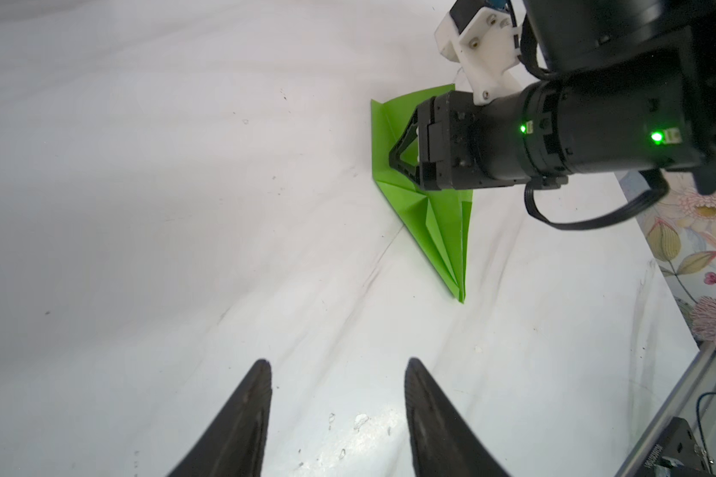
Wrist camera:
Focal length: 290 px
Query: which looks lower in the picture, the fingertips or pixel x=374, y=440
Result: Pixel x=374, y=440
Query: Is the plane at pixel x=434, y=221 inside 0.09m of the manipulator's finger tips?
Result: No
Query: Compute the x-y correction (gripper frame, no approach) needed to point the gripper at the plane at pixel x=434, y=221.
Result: 0.099m right, 0.048m down
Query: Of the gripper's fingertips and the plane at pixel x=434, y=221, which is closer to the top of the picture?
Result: The plane at pixel x=434, y=221
